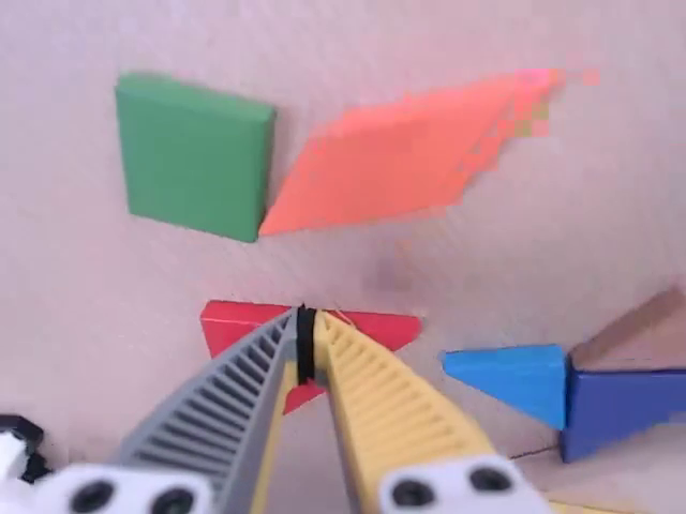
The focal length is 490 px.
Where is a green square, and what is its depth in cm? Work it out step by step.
Location: (194, 155)
Endpoints: (120, 138), (269, 174)
Size in pixels = √((269 − 120)² + (174 − 138)²) = 153 px
Physical size ≈ 3.5 cm
Distance = focal length × physical size ÷ size in pixels = 490 × 3.5 ÷ 153 = 11.2 cm
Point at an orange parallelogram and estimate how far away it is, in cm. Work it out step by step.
Location: (397, 151)
Endpoints: (415, 94), (441, 207)
Size in pixels = √((441 − 415)² + (207 − 94)²) = 116 px
Physical size ≈ 2.7 cm
Distance = focal length × physical size ÷ size in pixels = 490 × 2.7 ÷ 116 = 11.4 cm
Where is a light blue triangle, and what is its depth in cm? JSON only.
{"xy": [509, 378], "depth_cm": 14.2}
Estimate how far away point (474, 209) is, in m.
0.12
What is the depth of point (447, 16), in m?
0.09
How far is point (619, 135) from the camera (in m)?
0.10
